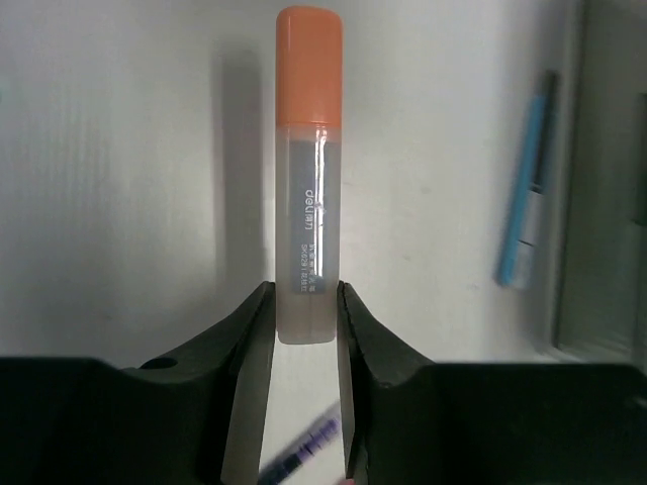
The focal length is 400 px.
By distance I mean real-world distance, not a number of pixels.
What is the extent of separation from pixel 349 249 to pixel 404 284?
41 mm

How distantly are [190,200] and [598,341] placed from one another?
24.8 centimetres

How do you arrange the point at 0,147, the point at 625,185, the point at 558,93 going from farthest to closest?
the point at 558,93, the point at 625,185, the point at 0,147

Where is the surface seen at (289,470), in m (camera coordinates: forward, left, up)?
(0.211, 0.018, -0.119)

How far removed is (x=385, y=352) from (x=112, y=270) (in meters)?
0.148

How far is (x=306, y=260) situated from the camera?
5.27 inches

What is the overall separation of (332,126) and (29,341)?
16.1 centimetres

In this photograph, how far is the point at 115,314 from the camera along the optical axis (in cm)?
18.3

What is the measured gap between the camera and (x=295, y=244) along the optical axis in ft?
0.437

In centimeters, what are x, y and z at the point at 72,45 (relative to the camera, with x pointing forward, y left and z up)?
(17.2, 11.0, 8.9)

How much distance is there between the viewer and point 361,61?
8.46 inches

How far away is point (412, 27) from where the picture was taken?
22.3 centimetres

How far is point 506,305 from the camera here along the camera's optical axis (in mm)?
257

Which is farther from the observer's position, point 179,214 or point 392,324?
point 392,324

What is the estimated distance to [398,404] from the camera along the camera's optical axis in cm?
4.5

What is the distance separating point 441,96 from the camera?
23.2cm

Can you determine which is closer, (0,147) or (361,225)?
(0,147)
